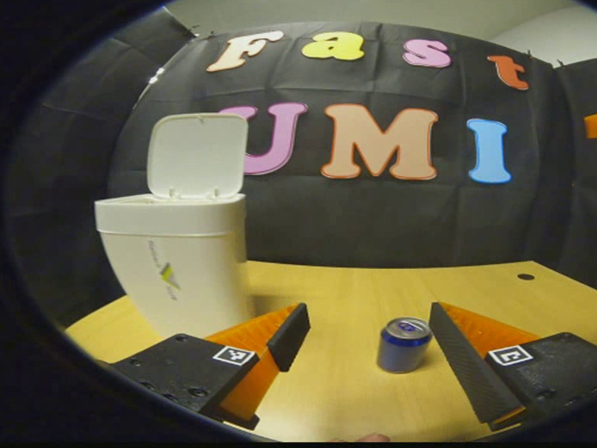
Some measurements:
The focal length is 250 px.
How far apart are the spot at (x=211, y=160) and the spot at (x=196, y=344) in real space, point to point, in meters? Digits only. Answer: 0.398
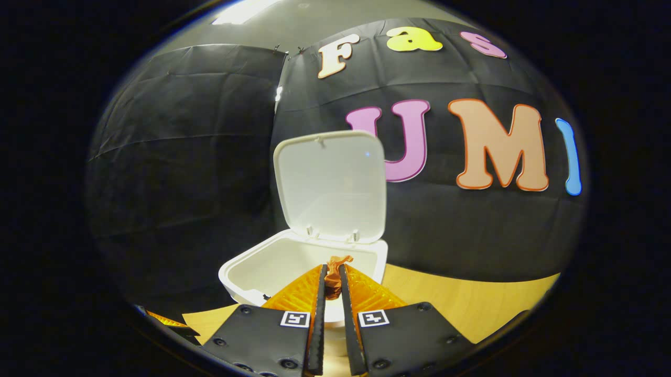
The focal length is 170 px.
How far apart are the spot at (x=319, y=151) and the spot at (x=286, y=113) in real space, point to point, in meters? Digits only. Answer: 0.756
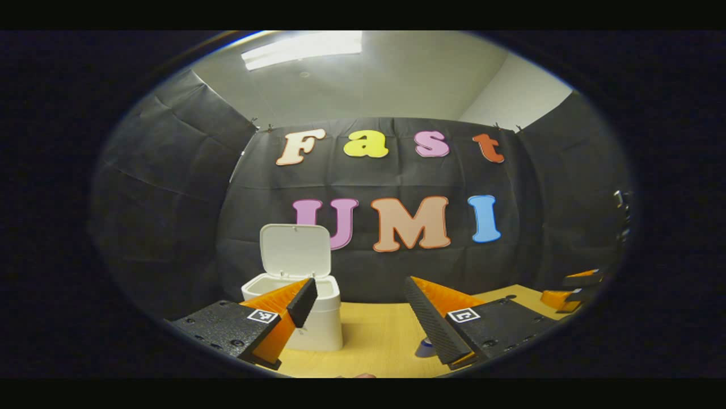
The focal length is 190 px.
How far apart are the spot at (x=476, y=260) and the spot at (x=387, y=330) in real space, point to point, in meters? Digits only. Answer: 0.527
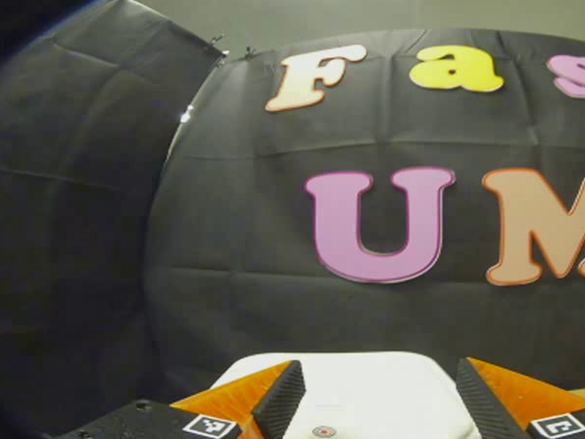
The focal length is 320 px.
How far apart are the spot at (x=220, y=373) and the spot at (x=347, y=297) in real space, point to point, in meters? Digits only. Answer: 0.450
